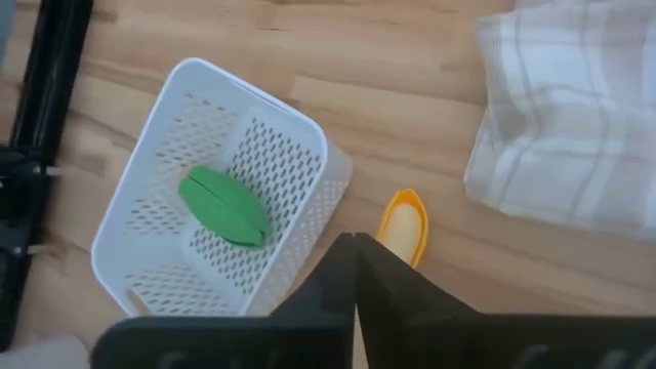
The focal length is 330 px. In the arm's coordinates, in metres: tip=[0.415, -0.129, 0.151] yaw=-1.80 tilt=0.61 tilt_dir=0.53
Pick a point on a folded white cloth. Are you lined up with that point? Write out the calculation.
Folded white cloth: pixel (574, 133)
Going straight down, the gripper lands at: (429, 224)
Offset right in the picture ≈ 0.084 m
Offset up in the picture ≈ 0.053 m
Picture right, in the arm's axes = (cos(yaw), sin(yaw)) = (cos(-1.80), sin(-1.80)) = (-0.227, -0.974)
Picture up, in the arm's axes = (-sin(yaw), cos(yaw)) = (0.974, -0.227)
Move = offset right × picture right + offset up × picture up = 0.084 × (-0.227, -0.974) + 0.053 × (0.974, -0.227) = (0.033, -0.094) m
Goal = tip + move = (0.415, -0.129) + (0.033, -0.094) = (0.448, -0.223) m
Length of the move = √(0.033² + (-0.094)²) = 0.100 m
Lined up (within 0.02 m)? 0.100 ≥ 0.02, so no
